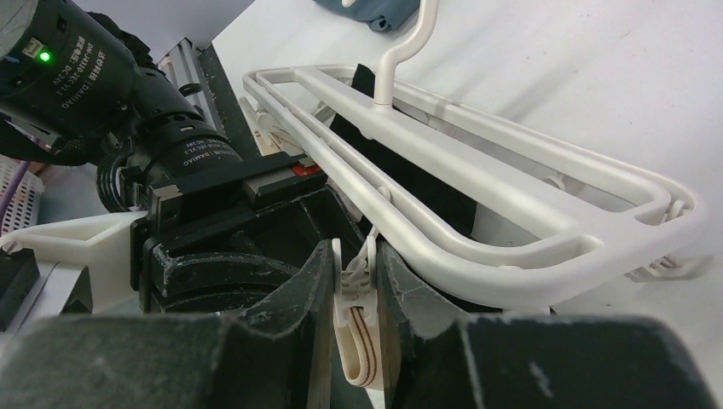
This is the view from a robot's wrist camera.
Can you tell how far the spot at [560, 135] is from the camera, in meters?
0.284 m
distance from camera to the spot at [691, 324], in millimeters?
208 mm
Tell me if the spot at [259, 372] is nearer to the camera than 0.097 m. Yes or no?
Yes
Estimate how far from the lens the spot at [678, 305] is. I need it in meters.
0.214 m
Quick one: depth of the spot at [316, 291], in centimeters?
9.2 cm
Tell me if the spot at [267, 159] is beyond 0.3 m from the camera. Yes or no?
No
